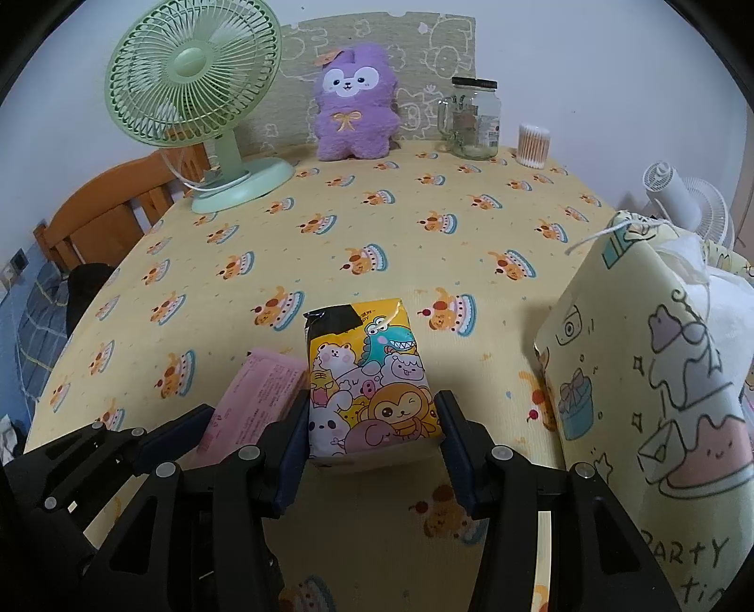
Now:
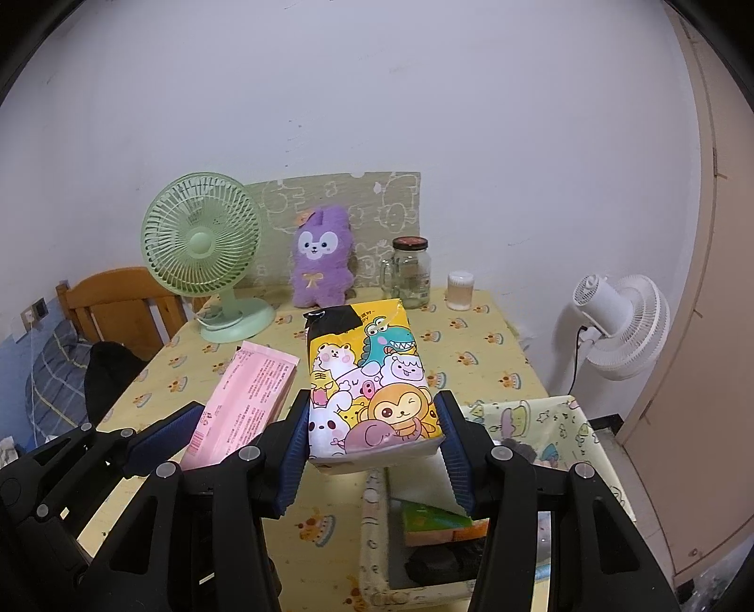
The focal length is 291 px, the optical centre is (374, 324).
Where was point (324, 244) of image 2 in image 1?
[361, 79]
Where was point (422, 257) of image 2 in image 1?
[489, 101]
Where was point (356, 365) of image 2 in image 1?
moved
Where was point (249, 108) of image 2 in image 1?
out of view
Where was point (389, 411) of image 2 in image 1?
moved
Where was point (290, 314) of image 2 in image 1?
[316, 167]
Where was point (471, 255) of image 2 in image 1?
[534, 115]
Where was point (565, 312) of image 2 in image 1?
[624, 201]
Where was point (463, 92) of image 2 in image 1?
out of view
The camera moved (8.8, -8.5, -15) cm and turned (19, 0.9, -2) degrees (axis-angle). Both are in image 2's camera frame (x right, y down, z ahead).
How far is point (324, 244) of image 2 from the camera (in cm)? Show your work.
Same point in image 1: (361, 79)
Lens distortion: too large to triangulate
Depth by eye ≈ 58.6 cm
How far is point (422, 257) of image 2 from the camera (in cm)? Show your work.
Same point in image 1: (489, 101)
Lens distortion: too large to triangulate
Depth by eye ≈ 56.4 cm
